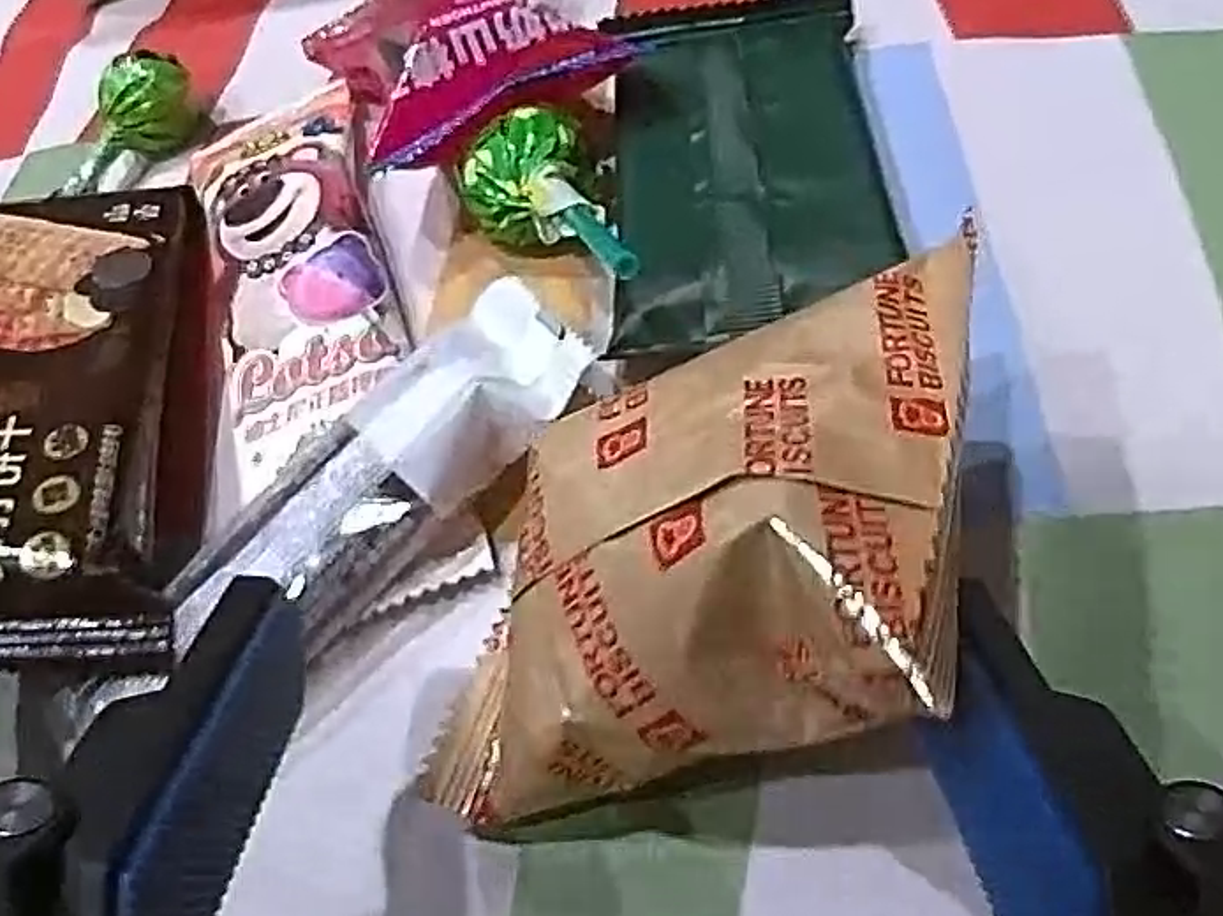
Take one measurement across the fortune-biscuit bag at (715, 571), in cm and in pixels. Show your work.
True size ≈ 4.5 cm
Endpoints: (659, 374), (768, 755)
Size in pixels = sqrt((768 - 659)^2 + (755 - 374)^2) = 396 px
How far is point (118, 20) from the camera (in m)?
0.302
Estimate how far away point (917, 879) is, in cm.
11.7
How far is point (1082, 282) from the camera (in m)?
0.171
